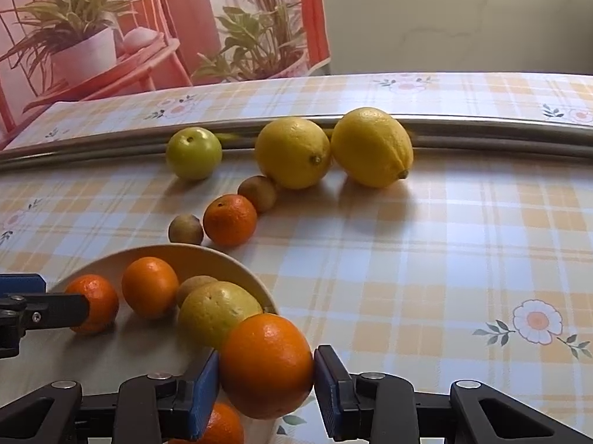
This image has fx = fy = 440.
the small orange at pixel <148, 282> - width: 0.036 meters
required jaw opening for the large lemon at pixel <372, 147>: 0.060 meters
